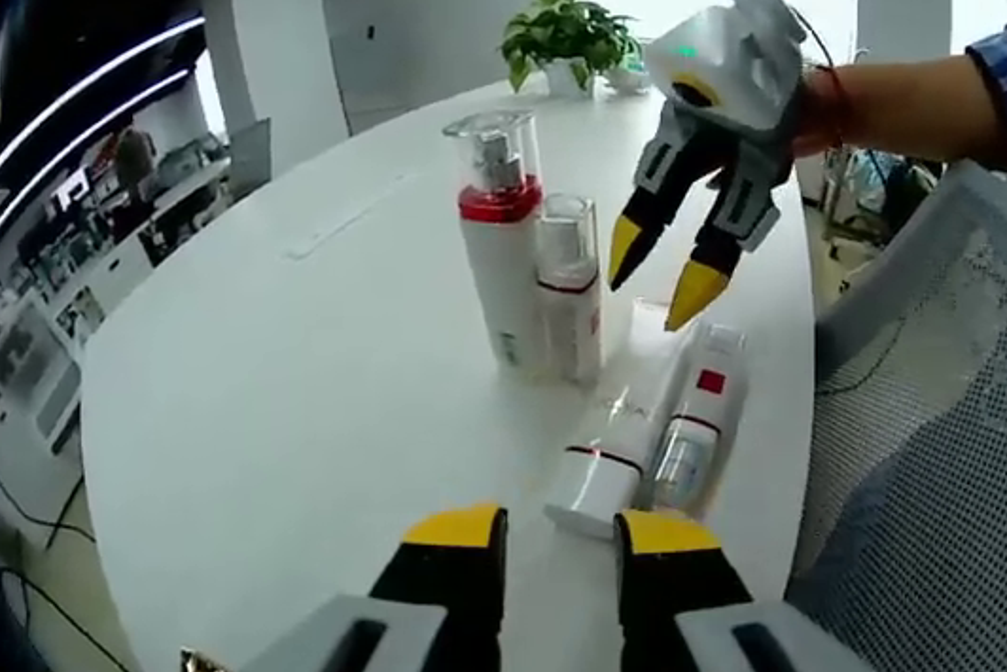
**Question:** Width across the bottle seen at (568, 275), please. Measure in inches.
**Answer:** 1.2

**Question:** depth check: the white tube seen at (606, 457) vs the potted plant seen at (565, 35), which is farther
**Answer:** potted plant

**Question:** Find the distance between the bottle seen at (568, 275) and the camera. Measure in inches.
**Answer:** 7.8

